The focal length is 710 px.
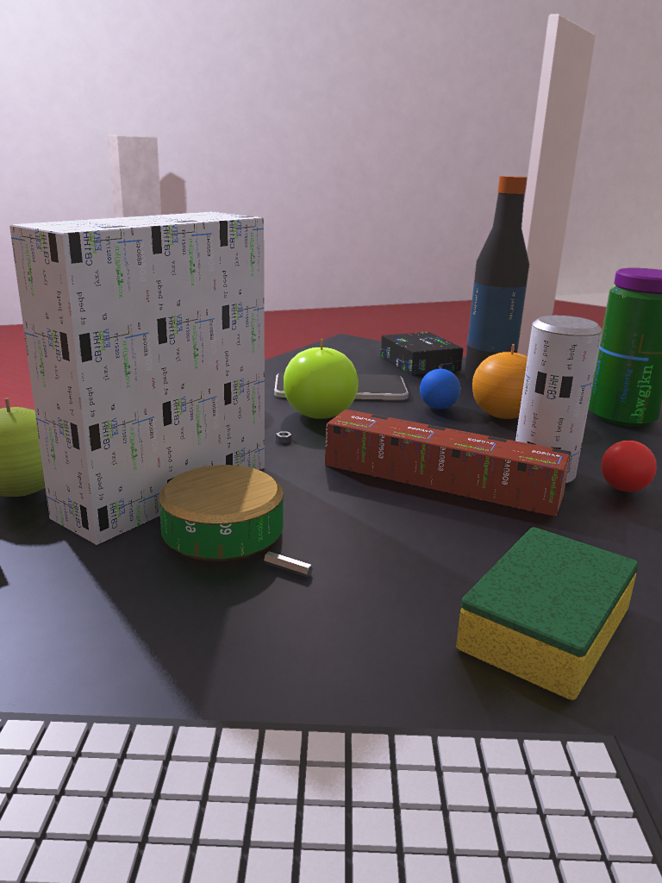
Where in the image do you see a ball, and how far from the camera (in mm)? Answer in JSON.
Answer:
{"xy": [628, 466], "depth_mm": 562}

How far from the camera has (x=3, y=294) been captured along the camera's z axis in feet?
12.434

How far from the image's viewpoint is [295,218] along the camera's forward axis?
4.236 meters

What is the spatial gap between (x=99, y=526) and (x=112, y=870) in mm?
259

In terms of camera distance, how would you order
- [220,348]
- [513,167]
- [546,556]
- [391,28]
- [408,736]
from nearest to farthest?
[408,736]
[546,556]
[220,348]
[391,28]
[513,167]

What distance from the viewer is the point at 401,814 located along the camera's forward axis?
0.276m

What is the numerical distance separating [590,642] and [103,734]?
0.763ft

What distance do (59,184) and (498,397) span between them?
3.628 m

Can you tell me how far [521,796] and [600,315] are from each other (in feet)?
15.481

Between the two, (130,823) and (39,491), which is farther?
(39,491)

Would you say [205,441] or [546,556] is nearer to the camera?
[546,556]

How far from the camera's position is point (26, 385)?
9.599ft

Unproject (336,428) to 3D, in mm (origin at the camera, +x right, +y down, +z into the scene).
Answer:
(5, -11, 595)

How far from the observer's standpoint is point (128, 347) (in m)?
0.459

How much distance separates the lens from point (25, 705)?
0.344 metres

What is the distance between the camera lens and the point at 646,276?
67.4cm

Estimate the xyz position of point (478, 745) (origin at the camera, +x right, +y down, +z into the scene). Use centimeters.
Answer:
(6.5, 13.4, 31.2)

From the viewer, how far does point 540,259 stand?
8.437 ft
